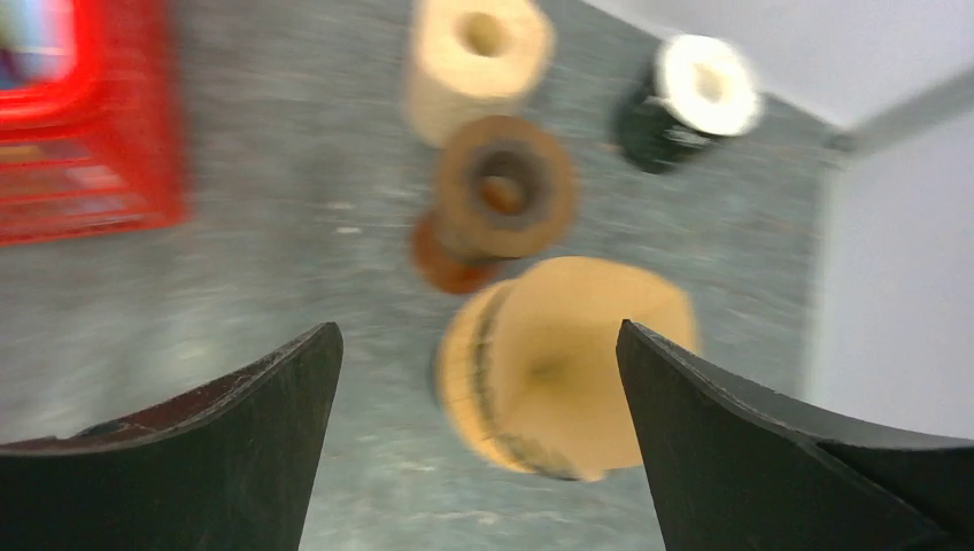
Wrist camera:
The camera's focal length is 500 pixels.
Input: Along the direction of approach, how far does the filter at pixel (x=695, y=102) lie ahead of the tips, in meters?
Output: Approx. 0.311 m
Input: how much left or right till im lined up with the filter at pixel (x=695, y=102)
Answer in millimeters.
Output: 190 mm right
